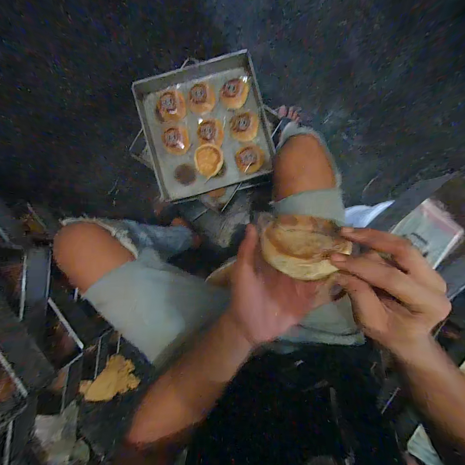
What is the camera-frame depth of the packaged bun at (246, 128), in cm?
73.4
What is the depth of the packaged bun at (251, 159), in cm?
75.2
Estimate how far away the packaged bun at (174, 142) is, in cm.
74.4
